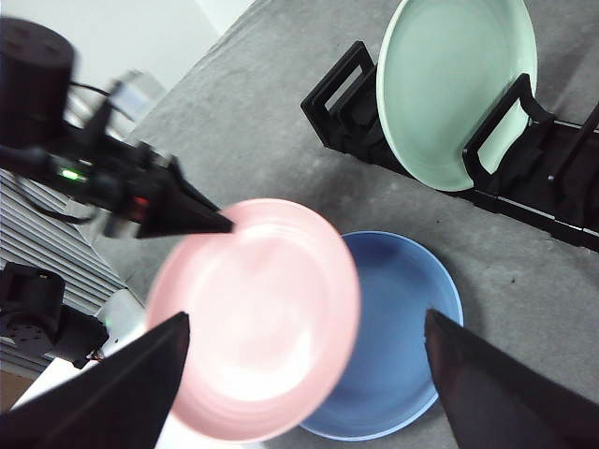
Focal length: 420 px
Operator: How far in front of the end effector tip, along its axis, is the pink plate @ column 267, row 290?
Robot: Still 0.216 m.
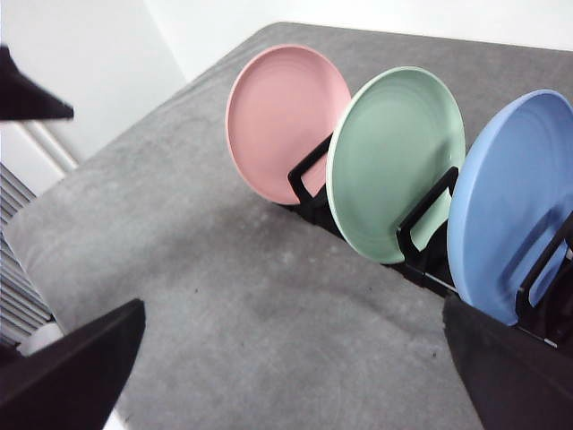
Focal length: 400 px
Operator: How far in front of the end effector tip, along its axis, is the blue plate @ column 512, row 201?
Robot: Still 0.240 m.
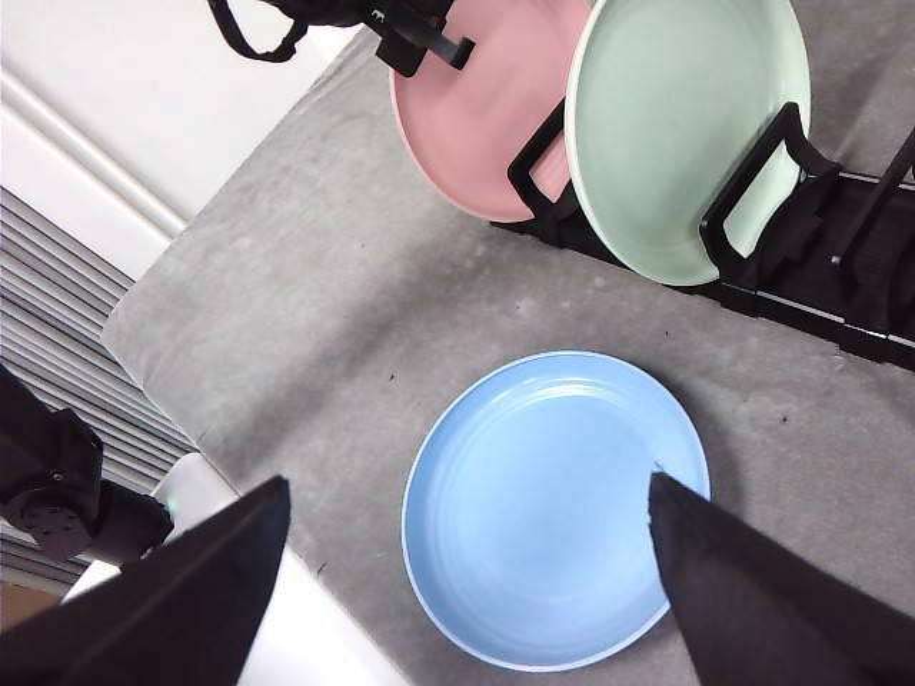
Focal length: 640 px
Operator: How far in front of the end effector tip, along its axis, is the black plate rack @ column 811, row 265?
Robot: Still 0.296 m.
